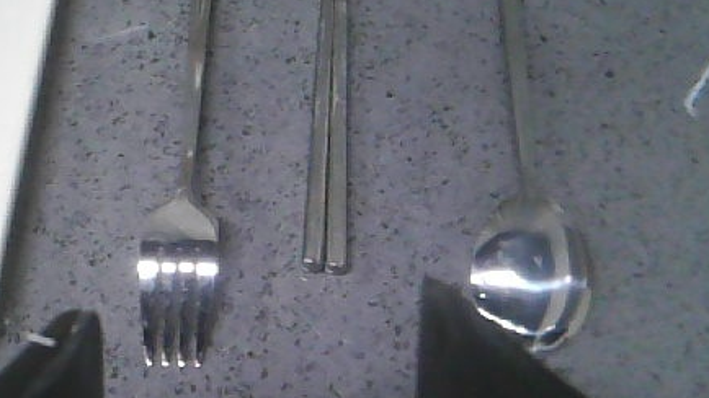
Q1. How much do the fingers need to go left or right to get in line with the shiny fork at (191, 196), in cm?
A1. 2.3 left

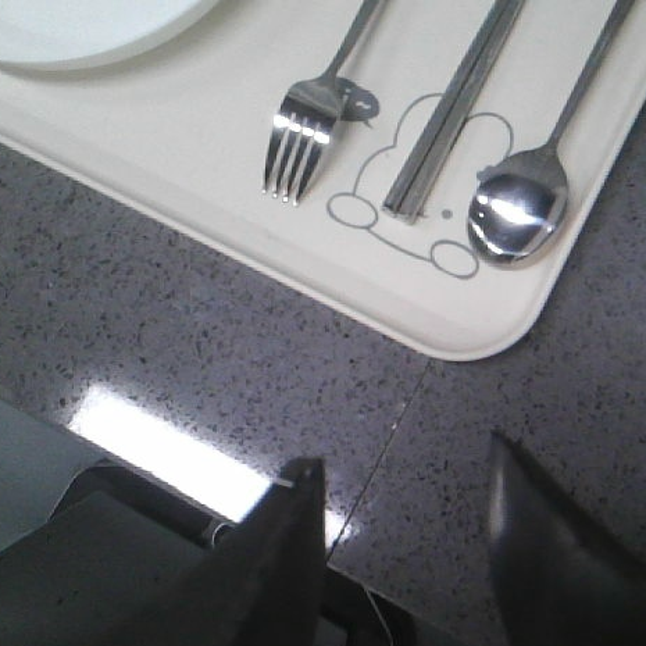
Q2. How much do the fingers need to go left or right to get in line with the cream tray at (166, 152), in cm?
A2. 10.3 left

